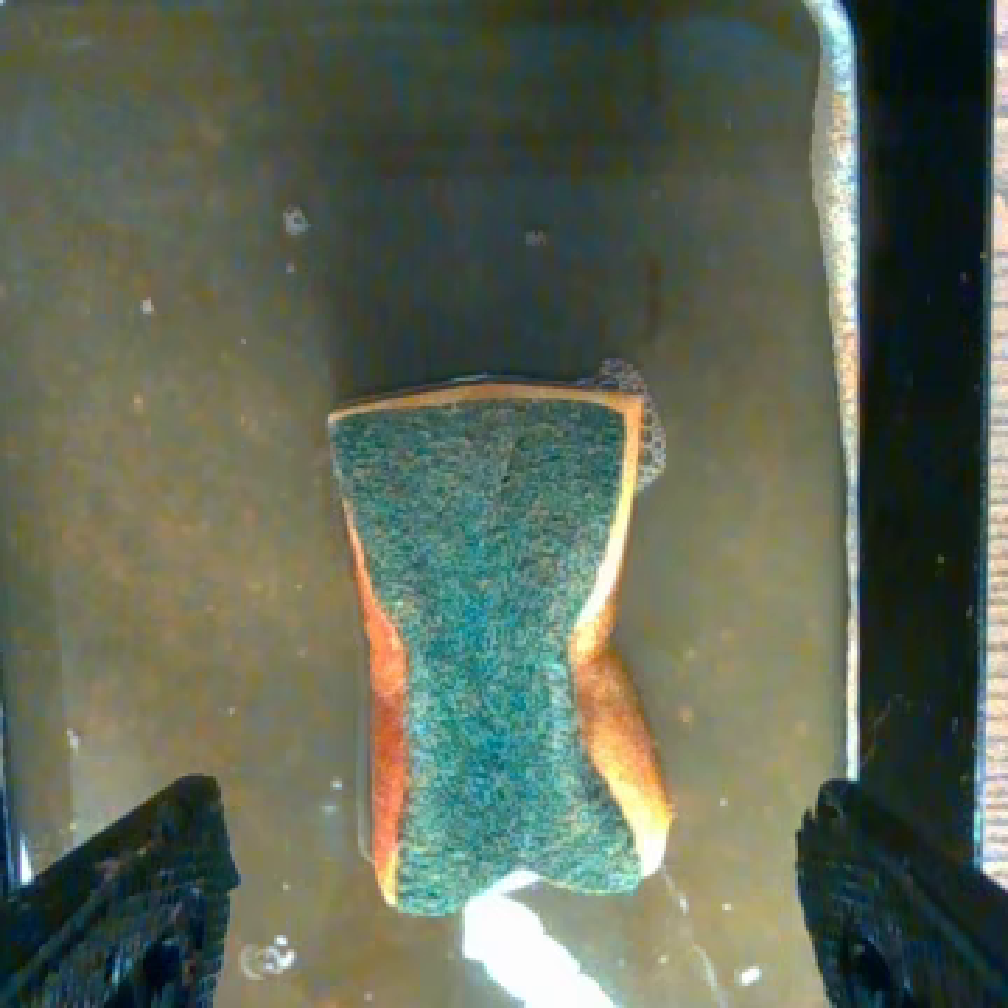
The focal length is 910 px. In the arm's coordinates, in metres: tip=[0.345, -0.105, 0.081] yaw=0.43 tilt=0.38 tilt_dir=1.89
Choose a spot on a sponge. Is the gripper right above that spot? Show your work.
Sponge: pixel (497, 645)
Going straight down, the gripper lands at: (496, 685)
Offset right in the image: about 0.000 m
Offset up in the image: about 0.007 m
Image right, in the arm's axes = (cos(yaw), sin(yaw)) = (cos(0.43), sin(0.43)) = (0.909, 0.417)
Image up, in the arm's axes = (-sin(yaw), cos(yaw)) = (-0.417, 0.909)
Move = offset right * image right + offset up * image up = 0.000 * (0.909, 0.417) + 0.007 * (-0.417, 0.909) = (-0.003, 0.006) m
New position = tip + move = (0.345, -0.105) + (-0.003, 0.006) = (0.342, -0.099) m
Distance to move = sqrt((-0.003)^2 + 0.006^2) = 0.007 m
Lined up (within 0.02 m)? 0.007 < 0.02, so yes
